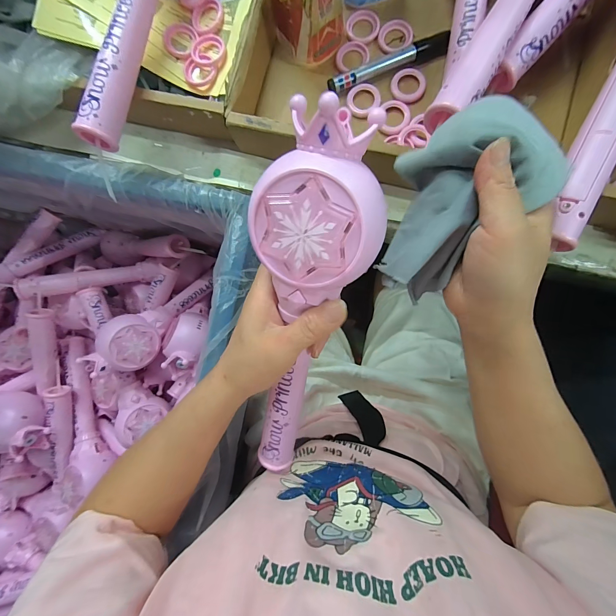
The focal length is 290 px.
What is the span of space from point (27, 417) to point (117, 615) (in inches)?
16.07

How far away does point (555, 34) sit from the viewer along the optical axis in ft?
0.879

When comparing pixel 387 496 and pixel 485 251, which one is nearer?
pixel 485 251

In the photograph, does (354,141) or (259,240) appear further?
(259,240)

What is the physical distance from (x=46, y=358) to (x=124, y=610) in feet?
1.466

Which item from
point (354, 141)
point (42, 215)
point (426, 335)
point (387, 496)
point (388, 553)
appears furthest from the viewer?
point (42, 215)

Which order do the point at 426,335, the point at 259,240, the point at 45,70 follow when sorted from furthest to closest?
the point at 426,335, the point at 45,70, the point at 259,240

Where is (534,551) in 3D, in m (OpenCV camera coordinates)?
(0.164, 0.177, 0.214)

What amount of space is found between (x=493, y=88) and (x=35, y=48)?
466 millimetres

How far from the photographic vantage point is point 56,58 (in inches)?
11.89

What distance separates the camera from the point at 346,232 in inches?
6.51

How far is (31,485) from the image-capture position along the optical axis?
544 mm

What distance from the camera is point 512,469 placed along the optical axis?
252mm

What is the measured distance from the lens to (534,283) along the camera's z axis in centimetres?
19.4

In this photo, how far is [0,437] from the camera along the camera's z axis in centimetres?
42.7

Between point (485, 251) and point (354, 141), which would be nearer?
point (354, 141)

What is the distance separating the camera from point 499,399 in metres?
0.240

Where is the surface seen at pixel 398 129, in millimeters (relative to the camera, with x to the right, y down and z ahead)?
(98, -192, 317)

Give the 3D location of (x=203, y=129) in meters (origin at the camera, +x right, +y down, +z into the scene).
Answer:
(-0.112, -0.193, 0.317)

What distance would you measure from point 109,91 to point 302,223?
0.256 m

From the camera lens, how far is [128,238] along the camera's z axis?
57.1 cm

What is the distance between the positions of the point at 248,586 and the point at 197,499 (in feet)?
0.519

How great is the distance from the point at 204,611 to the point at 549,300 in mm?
581
